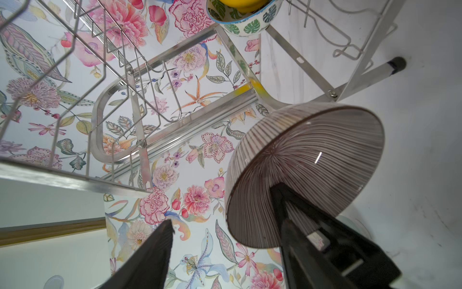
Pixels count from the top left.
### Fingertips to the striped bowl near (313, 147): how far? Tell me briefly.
Approximately 9.8 cm.

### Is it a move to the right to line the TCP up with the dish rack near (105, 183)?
No.

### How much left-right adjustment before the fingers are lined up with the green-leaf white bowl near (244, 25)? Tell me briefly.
Best guess: 2.9 cm to the right.

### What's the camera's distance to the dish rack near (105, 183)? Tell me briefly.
I'd estimate 13.4 cm.

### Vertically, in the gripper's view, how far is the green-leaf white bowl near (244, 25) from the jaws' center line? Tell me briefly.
11.5 cm up in the wrist view.

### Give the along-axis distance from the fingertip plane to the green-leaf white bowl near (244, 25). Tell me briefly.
That'd be 19.3 cm.

